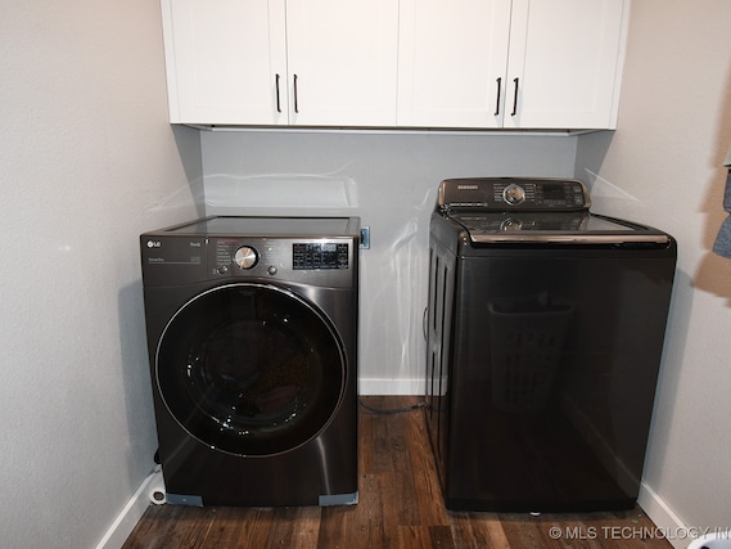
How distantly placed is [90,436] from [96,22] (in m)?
1.21

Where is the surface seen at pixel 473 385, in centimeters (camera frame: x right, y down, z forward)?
(34, 35, 137)

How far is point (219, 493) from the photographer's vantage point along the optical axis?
5.02 ft

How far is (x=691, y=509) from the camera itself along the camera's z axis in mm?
1316

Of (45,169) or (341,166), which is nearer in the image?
(45,169)

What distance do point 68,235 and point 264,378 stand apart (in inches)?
26.8

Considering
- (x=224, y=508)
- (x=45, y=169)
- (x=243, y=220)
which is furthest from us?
(x=243, y=220)

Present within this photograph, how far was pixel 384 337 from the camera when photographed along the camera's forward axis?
2.27 meters

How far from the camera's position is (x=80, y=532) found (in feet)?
4.06

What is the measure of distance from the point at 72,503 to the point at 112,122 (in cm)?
110

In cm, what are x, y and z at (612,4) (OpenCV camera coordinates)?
(91, -99, 158)

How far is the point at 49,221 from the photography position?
3.63 feet

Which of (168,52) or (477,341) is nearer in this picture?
(477,341)

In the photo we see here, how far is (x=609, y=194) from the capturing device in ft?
5.78

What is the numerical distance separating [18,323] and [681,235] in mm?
1829

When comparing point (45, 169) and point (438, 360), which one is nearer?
point (45, 169)

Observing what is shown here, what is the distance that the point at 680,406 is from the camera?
137 cm

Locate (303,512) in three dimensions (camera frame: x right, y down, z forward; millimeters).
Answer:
(-220, 850, 1559)

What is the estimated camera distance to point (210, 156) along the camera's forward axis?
208cm

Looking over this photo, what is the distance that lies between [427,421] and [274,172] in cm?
138

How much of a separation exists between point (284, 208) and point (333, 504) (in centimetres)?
130

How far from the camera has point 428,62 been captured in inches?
64.4

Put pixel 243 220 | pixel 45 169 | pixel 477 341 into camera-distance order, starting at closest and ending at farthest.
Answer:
pixel 45 169 → pixel 477 341 → pixel 243 220
